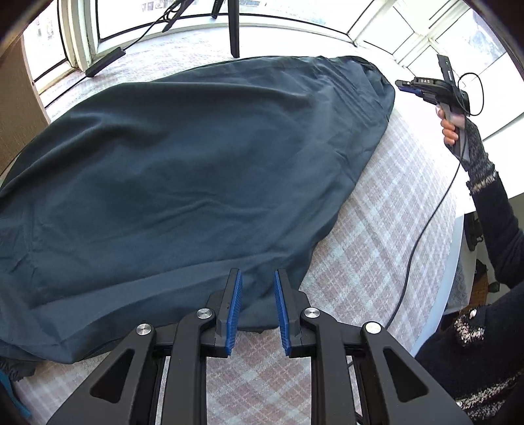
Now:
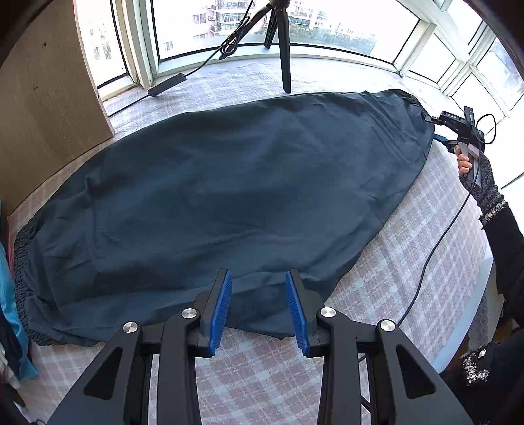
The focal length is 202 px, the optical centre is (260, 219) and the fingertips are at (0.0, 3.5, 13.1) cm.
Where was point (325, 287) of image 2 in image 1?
[301, 260]
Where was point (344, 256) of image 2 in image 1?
[316, 223]
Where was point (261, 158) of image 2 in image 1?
[212, 124]
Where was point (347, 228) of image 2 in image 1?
[316, 191]
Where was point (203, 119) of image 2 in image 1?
[143, 88]
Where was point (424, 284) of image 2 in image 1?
[404, 245]
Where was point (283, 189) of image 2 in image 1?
[239, 154]
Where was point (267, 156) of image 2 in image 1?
[219, 121]
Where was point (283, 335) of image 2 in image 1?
[262, 328]
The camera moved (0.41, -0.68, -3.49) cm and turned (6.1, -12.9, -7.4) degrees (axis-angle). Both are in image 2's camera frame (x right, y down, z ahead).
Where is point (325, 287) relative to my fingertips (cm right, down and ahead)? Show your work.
Same point in image 1: (301, 260)
Lens distortion: too large to triangulate
Estimated depth ≈ 18.7 cm
Right of the camera ≈ 6.6 cm
Down from the camera ≈ 6.8 cm
Offset = (right, down, depth) − fingertips = (6.6, 6.8, 18.7) − (0.0, 3.5, 13.1) = (6.6, 3.3, 5.6) cm
Would the fingertips close on that exact spot? no
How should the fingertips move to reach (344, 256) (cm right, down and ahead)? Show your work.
Same point in image 1: (316, 223)
Lens distortion: too large to triangulate
Estimated depth ≈ 20.1 cm
Right of the camera ≈ 9.1 cm
Down from the camera ≈ 4.0 cm
Offset = (right, down, depth) − fingertips = (9.1, 4.0, 20.1) − (0.0, 3.5, 13.1) = (9.1, 0.5, 7.0) cm
Would the fingertips close on that exact spot? no
